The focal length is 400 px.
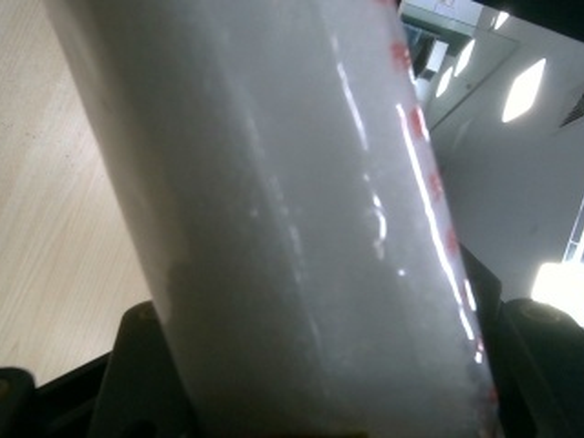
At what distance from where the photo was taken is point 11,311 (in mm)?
267

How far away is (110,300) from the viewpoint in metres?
0.429

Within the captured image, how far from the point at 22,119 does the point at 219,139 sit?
0.216m

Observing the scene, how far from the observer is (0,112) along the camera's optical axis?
7.84 inches

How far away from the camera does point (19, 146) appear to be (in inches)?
8.64

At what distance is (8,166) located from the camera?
0.712ft

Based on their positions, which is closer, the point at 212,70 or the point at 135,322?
the point at 212,70

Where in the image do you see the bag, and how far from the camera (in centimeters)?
(292, 199), 5.7 centimeters

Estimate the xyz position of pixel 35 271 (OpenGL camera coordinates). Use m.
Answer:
(-0.181, -0.037, -0.276)

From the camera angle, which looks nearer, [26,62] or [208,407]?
[208,407]

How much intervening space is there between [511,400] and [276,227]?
4.9 centimetres

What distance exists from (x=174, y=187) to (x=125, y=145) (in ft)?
0.035

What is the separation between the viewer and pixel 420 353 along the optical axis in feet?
0.204

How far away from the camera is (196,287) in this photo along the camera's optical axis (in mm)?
60

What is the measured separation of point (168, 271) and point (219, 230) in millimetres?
12

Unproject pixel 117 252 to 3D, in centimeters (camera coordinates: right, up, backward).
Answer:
(-17.9, -3.5, -40.3)

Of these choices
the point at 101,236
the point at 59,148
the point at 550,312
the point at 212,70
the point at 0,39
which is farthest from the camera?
the point at 101,236

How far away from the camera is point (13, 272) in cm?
25.4
